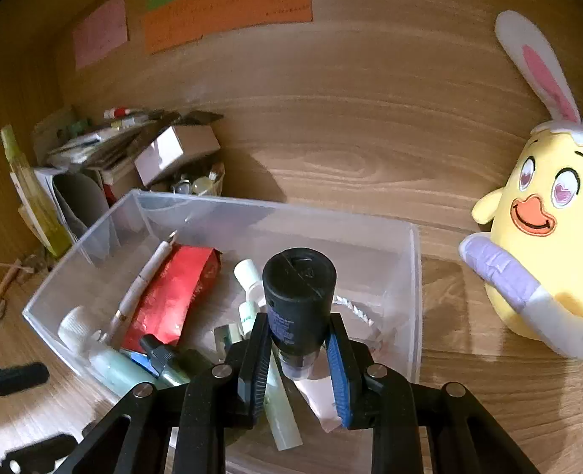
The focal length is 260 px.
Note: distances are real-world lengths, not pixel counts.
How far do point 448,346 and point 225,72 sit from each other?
33.2cm

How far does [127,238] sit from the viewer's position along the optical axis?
0.223 metres

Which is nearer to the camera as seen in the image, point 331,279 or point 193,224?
point 331,279

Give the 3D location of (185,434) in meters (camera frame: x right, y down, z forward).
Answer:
(-0.026, 0.047, 0.046)

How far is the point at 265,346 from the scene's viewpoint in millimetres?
92

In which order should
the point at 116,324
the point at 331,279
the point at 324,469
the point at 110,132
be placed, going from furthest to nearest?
the point at 110,132 → the point at 116,324 → the point at 324,469 → the point at 331,279

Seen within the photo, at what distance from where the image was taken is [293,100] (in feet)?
0.778

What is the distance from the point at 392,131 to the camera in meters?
0.226

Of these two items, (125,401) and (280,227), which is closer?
(125,401)

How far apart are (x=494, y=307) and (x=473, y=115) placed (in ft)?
0.574

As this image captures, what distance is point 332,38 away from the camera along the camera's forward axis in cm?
18.5

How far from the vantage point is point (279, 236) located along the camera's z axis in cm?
19.8

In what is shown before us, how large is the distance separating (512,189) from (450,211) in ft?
0.327

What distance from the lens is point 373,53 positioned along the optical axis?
0.602ft

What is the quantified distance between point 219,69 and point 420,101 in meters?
0.206

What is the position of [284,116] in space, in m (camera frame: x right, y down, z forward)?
(-0.008, -0.126, 0.252)

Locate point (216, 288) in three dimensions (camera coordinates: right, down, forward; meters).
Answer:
(-0.066, 0.045, 0.220)

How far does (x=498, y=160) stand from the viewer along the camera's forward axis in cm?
19.5

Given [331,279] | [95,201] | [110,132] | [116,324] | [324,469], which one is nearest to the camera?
[331,279]

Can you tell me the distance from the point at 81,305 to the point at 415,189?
334mm

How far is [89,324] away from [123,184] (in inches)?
6.66

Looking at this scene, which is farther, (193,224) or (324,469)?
(193,224)

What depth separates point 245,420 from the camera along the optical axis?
6.0 centimetres
